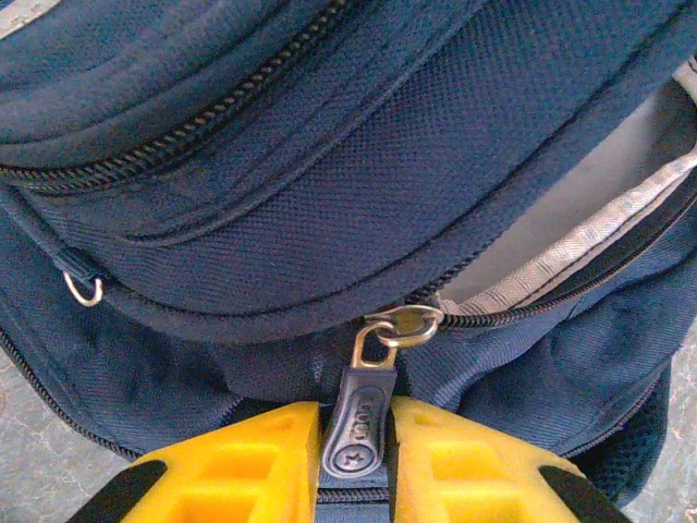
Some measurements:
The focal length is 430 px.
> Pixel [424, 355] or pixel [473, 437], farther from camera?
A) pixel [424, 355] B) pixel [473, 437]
A) pixel [424, 355]
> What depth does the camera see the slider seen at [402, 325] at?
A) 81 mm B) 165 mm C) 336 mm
A) 81 mm
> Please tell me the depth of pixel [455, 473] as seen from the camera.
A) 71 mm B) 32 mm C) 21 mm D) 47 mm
A) 71 mm
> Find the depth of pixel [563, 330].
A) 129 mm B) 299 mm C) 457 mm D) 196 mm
A) 129 mm
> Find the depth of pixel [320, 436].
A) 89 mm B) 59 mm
A) 89 mm
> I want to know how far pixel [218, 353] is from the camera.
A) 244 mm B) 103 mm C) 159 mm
B) 103 mm
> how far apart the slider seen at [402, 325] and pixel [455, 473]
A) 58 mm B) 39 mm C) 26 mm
C) 26 mm
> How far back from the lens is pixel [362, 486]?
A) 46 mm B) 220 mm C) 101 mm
C) 101 mm
